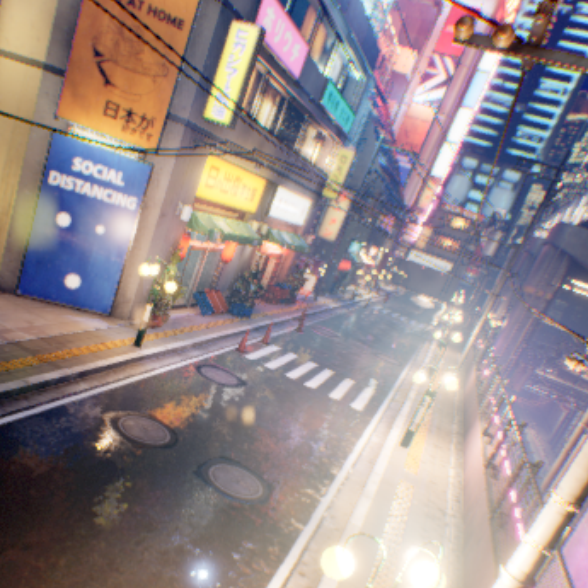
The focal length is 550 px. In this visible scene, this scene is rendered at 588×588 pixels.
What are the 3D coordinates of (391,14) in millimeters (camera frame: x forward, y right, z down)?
(60713, 8713, -26864)

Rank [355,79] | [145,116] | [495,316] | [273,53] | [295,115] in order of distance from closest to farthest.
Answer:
[145,116] → [273,53] → [295,115] → [355,79] → [495,316]

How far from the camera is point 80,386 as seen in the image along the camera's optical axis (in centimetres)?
1079

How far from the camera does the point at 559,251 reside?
37.7 m

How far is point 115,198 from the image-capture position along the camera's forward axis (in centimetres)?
1462

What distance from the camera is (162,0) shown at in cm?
1397

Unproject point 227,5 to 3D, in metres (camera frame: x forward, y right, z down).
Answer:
(15.11, -1.87, -7.25)

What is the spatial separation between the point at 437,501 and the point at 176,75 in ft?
39.4

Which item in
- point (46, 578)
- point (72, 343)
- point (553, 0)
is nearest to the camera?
point (553, 0)

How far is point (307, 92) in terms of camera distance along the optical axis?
74.5ft

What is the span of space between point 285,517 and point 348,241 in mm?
33934

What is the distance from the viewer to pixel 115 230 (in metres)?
14.8

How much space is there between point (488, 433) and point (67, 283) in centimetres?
1161

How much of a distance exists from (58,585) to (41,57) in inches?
488

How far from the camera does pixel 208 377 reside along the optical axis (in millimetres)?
14468

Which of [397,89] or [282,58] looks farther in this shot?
[397,89]

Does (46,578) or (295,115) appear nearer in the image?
(46,578)

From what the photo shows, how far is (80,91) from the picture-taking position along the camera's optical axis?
13.6 m

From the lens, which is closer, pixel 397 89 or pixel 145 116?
pixel 145 116

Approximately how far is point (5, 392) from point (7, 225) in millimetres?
6464

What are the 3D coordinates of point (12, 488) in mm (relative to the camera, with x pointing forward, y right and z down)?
(6799, -3925, 2697)

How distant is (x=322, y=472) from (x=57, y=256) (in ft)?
29.6

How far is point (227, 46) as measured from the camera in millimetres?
15622
